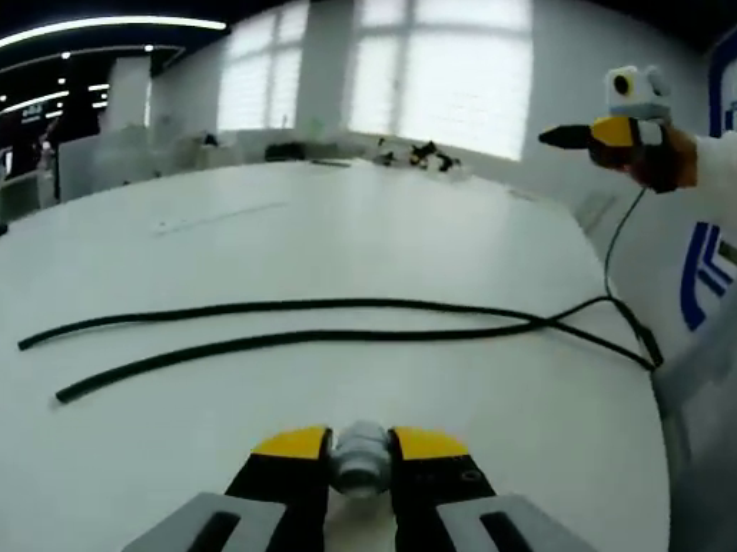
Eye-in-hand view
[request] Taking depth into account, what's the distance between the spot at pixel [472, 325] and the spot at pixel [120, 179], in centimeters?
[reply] 133 cm
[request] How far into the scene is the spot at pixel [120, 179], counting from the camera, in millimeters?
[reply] 876 mm
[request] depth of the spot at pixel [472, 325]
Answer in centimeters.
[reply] 23 cm
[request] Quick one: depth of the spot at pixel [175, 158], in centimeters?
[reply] 182 cm
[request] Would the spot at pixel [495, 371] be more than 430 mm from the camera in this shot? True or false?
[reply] False
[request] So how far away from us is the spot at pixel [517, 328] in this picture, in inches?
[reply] 9 in
